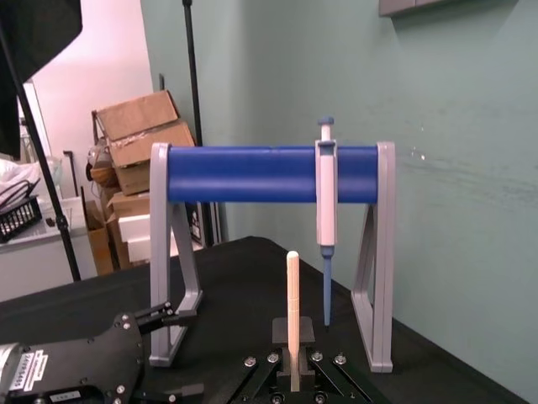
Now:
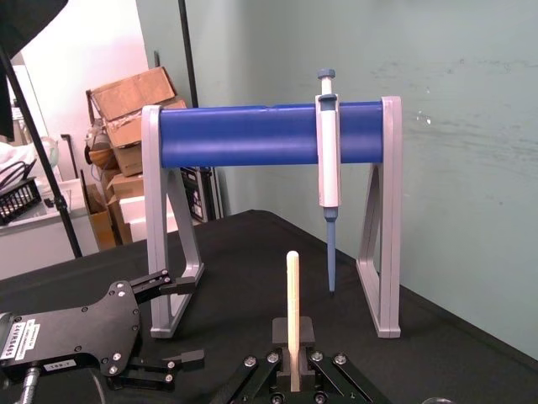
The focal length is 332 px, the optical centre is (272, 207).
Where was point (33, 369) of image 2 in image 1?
[39, 400]
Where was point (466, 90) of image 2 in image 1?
[457, 130]
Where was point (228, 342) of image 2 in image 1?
[225, 373]
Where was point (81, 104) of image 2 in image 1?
[85, 123]
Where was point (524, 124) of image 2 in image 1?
[512, 166]
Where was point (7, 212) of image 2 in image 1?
[8, 229]
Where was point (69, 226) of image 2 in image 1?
[69, 246]
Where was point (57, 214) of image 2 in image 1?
[57, 233]
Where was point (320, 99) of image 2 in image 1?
[320, 145]
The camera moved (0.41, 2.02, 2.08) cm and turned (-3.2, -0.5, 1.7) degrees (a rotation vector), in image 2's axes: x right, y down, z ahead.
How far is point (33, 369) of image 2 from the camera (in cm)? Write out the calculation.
Same point in image 1: (39, 400)
Lens distortion: small
With the camera's turn undone = (39, 400) rotated by (3.2, 0.5, -1.7) degrees = (56, 381)
Parallax in x = 56 - 33 = 23 px
Pixels from centre = 56 - 272 = -216 px
Depth = (focal length * move right - pixels from centre * move ahead) / parallax = (332 * 0.41 - (-216) * 2.08) / 23 = (136.12 - (-449.28)) / 23 = 585.4 / 23 = 25.5 cm
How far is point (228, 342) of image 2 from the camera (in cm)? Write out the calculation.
Same point in image 1: (225, 373)
Lens distortion: small
With the camera's turn undone = (225, 373) rotated by (3.2, 0.5, -1.7) degrees = (234, 351)
Parallax in y = 351 - 342 = 9 px, too small to triangulate
Depth by eye ~ 40.5 cm
